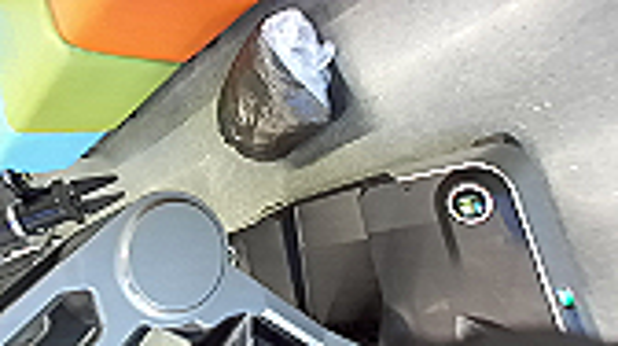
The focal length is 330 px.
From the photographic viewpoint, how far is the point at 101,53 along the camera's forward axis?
2.882 ft

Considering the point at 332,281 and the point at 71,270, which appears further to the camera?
the point at 332,281

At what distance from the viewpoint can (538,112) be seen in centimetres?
62.5

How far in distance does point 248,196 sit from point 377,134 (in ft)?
1.70

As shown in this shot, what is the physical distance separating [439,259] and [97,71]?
3.295 feet

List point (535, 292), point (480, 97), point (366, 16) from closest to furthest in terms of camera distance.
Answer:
point (535, 292) → point (480, 97) → point (366, 16)

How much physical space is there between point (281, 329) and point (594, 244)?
58.1 cm

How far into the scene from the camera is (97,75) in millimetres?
966

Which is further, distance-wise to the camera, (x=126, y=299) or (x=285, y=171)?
(x=285, y=171)

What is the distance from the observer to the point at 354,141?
0.86 metres

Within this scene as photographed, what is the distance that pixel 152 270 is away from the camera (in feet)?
1.01

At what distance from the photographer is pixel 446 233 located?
474 millimetres

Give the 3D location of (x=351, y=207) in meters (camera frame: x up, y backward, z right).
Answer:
(-0.067, -0.633, 0.082)

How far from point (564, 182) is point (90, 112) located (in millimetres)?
1395

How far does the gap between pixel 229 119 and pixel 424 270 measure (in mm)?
589

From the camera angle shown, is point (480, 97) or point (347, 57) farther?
point (347, 57)

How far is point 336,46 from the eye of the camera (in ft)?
2.81

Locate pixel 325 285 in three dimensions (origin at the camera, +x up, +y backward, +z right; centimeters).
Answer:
(-22.1, -65.4, 3.4)

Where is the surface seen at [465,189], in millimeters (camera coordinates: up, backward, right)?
(-22, -448, 212)

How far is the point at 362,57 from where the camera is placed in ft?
2.68

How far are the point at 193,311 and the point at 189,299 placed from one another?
0.01m

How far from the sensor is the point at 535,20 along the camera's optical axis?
0.61 meters

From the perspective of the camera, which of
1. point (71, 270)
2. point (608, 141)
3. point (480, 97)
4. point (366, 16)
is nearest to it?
point (71, 270)
